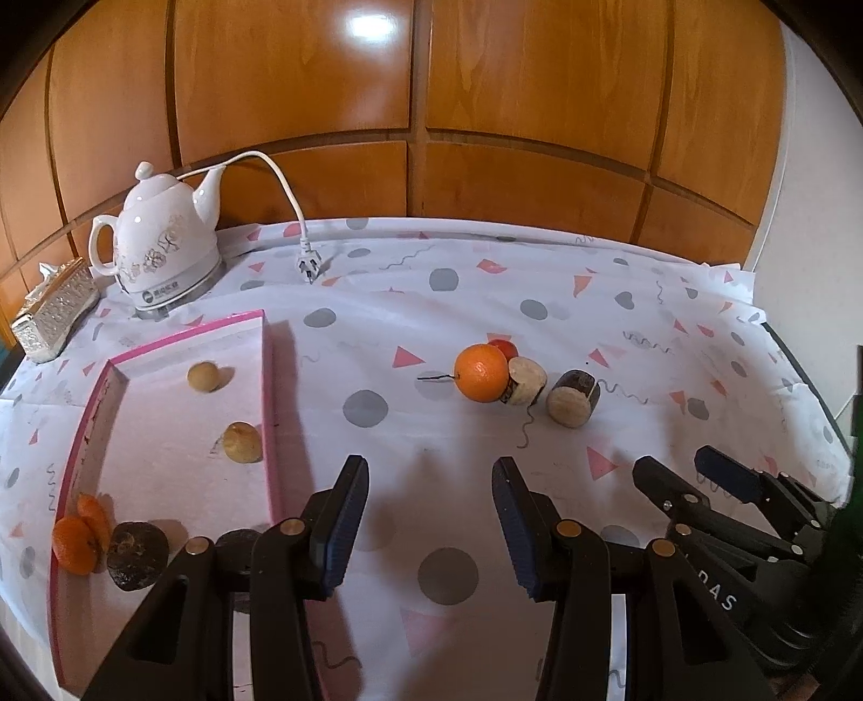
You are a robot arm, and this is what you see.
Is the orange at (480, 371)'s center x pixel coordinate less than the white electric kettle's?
no
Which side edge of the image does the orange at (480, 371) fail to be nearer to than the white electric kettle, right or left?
left
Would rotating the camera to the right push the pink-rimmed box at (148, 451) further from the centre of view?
yes
